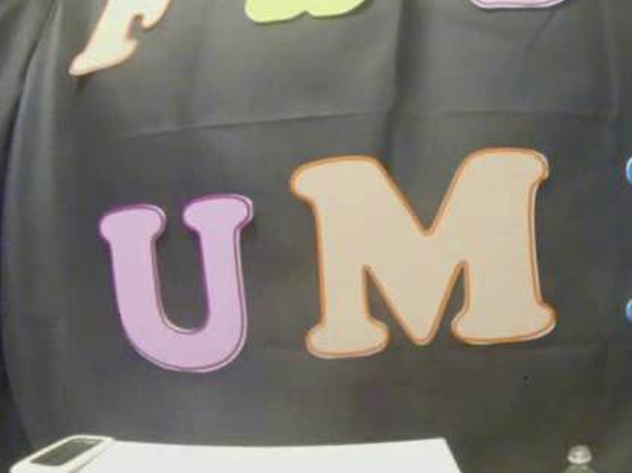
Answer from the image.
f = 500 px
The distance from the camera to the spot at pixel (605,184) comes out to 58.9 centimeters.
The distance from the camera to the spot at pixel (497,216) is 62.2 centimeters.
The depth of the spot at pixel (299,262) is 68.2 centimeters.
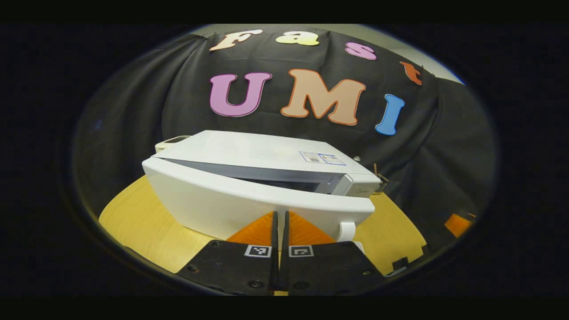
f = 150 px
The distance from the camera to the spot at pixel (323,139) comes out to 61.4 centimeters.
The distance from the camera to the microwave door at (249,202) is 13.4 centimeters.
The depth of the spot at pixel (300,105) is 54.8 centimeters.
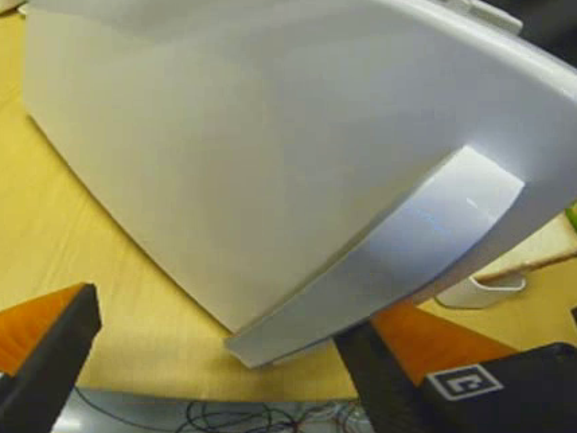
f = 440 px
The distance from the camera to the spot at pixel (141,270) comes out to 23.5 centimeters.
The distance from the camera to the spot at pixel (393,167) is 11.1 centimeters.
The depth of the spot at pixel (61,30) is 19.0 centimeters.
